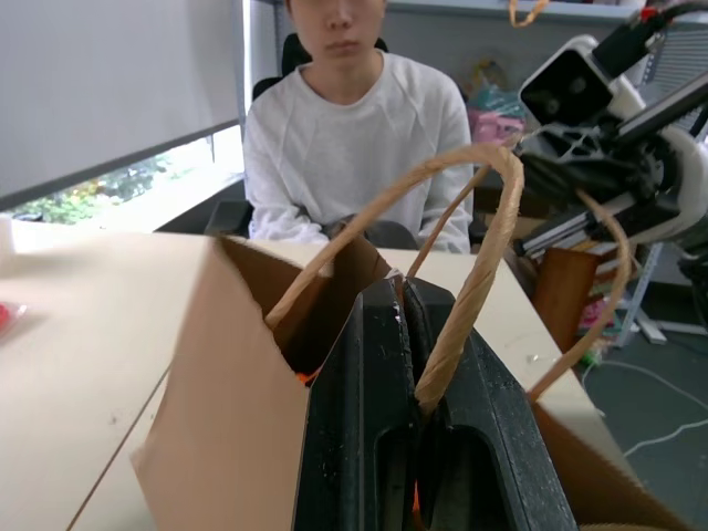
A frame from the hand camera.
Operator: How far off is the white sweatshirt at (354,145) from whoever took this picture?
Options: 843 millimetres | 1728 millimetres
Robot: 843 millimetres
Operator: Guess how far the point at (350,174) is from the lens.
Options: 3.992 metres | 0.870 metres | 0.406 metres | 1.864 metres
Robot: 0.870 metres
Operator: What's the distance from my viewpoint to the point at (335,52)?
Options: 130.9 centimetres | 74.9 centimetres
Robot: 74.9 centimetres
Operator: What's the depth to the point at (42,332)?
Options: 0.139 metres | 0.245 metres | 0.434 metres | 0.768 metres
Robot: 0.434 metres
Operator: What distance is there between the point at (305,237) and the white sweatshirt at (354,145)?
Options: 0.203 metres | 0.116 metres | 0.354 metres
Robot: 0.203 metres
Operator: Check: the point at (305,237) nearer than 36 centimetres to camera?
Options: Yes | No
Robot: No
